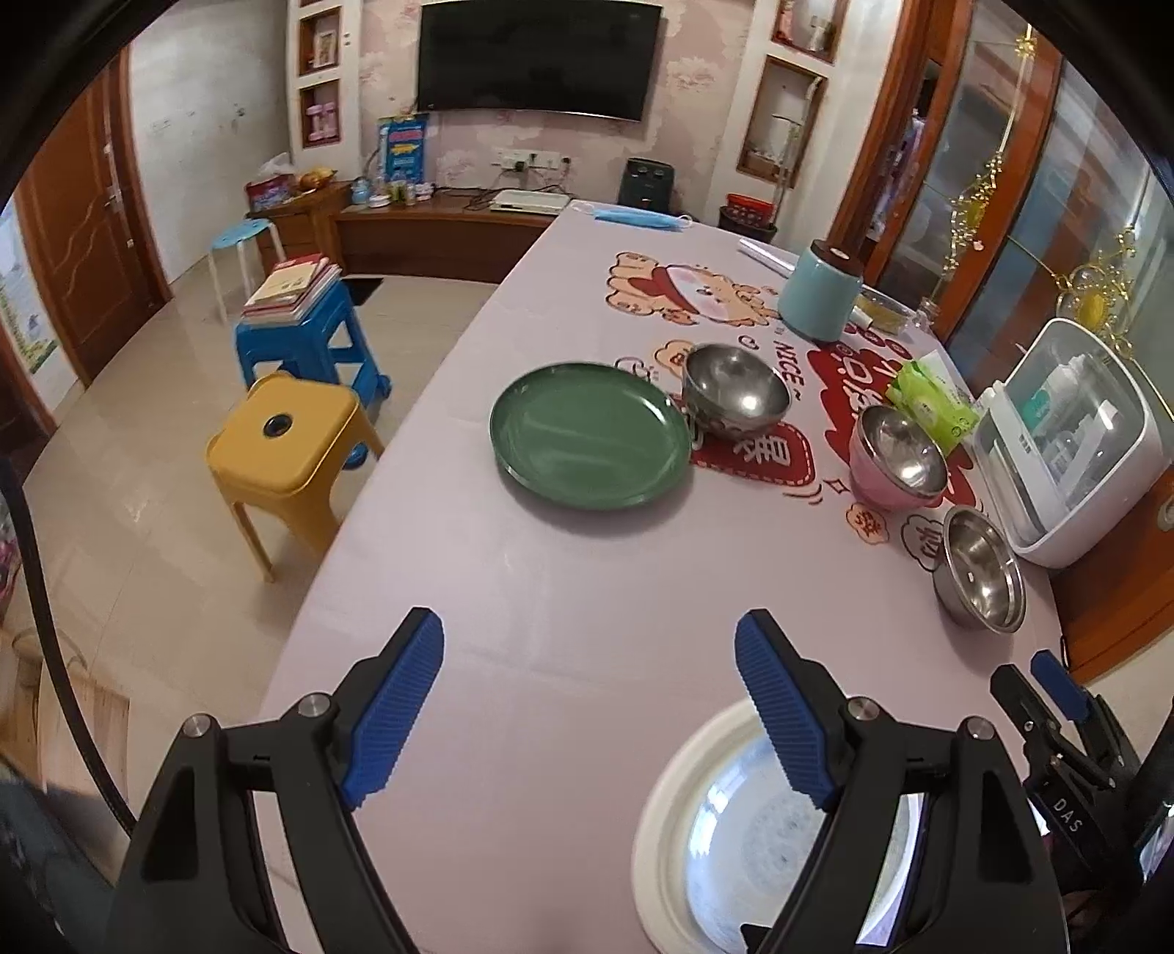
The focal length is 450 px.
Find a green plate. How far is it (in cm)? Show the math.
Position in the image: (591, 444)
Endpoints: (489, 437), (691, 437)
Span in pixels = 691 − 489 = 202 px
Physical span ≈ 17.9 cm
Depth = focal length × physical span / span in pixels = 450 × 17.9 / 202 = 39.9 cm
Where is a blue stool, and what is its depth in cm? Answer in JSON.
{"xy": [310, 336], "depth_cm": 92.9}
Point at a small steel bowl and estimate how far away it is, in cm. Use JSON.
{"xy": [736, 388], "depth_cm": 42.9}
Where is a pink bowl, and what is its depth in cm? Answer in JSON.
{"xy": [897, 457], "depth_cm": 40.2}
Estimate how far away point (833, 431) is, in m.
0.471
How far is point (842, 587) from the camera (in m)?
0.347
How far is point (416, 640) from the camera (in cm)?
9.9
